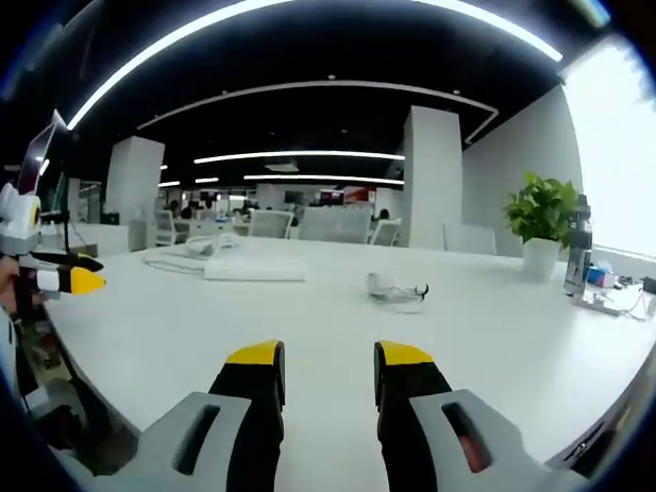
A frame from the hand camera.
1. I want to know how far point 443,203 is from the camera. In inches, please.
98.5 in
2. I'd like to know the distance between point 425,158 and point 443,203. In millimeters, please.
607 mm
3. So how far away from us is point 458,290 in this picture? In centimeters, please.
41.0 cm
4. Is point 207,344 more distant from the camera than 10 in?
Nope
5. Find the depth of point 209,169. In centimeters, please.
446.4 cm
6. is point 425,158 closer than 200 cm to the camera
Nope
